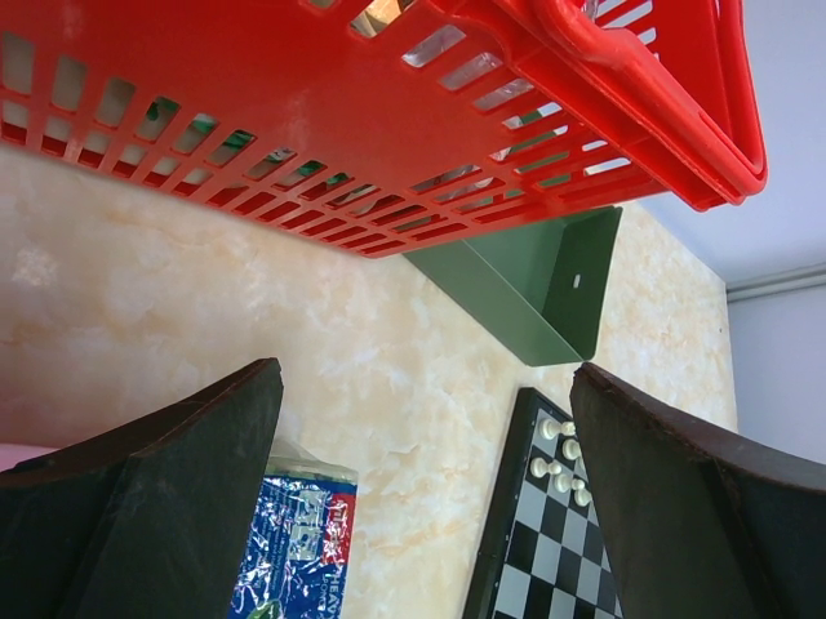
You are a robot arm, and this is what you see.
how far is the board at (x=543, y=568) off the gripper centerline, left or right? Round it. -> right 4 inches
Is the board at (x=543, y=568) beyond where the jaws end up after a 0.4 inches advance along their pointing direction? -> yes
